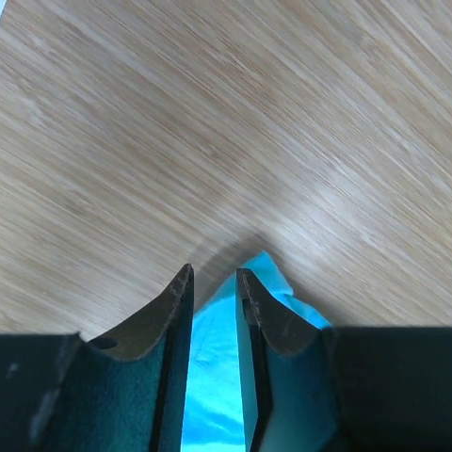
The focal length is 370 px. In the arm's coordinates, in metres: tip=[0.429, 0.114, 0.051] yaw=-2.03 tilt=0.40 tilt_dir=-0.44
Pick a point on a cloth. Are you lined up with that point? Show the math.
Cloth: pixel (212, 426)
Spot straight below the gripper: (217, 230)
Offset right in the image ~ -0.004 m
Offset up in the image ~ -0.145 m
Image right, in the arm's axes = (cos(yaw), sin(yaw)) = (cos(-2.03), sin(-2.03)) = (-0.443, -0.896)
Image up, in the arm's axes = (-sin(yaw), cos(yaw)) = (0.896, -0.443)
Move = offset right * image right + offset up * image up = -0.004 * (-0.443, -0.896) + (-0.145) * (0.896, -0.443) = (-0.128, 0.068) m
New position = tip + move = (0.429, 0.114) + (-0.128, 0.068) = (0.301, 0.182) m
Length of the move = sqrt((-0.128)**2 + 0.068**2) = 0.145 m
Lined up (within 0.02 m)? 0.145 >= 0.02, so no
